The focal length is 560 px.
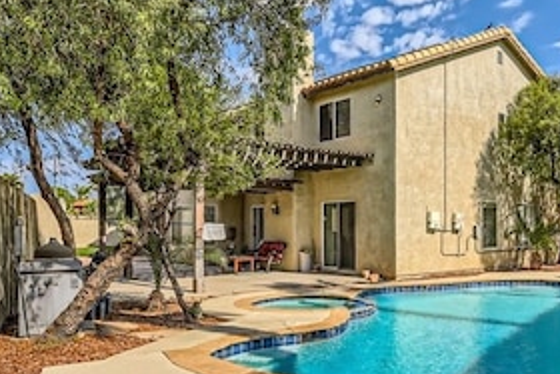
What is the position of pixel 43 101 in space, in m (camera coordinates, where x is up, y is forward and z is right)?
(0.93, 6.85, -2.58)

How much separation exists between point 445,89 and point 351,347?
36.7 ft

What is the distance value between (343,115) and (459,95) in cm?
386

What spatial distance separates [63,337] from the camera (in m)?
7.72

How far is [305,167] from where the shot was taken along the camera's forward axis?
1673 cm

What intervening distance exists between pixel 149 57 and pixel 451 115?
13075 millimetres

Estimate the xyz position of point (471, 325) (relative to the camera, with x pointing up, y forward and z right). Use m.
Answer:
(-2.71, 10.33, 3.77)

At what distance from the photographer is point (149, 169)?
8228 millimetres

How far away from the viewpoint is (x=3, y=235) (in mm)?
8742

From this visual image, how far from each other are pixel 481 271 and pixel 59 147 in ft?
43.5

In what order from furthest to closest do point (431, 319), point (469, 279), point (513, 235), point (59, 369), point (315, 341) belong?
point (513, 235) > point (469, 279) > point (431, 319) > point (315, 341) > point (59, 369)

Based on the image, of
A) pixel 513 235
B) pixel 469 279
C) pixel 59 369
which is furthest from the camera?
pixel 513 235

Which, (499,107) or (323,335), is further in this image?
(499,107)

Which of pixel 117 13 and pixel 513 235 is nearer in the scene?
pixel 117 13

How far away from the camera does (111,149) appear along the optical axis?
8.61 metres

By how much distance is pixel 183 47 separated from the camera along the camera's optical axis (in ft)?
25.4

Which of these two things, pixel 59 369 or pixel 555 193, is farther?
pixel 555 193

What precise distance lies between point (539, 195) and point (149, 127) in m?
16.5

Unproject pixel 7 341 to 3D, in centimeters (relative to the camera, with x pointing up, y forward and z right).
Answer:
(-204, 777, -348)

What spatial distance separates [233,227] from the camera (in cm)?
2238

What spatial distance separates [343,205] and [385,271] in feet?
9.24

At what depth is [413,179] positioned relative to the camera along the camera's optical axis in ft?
54.5

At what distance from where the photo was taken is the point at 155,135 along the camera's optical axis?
306 inches
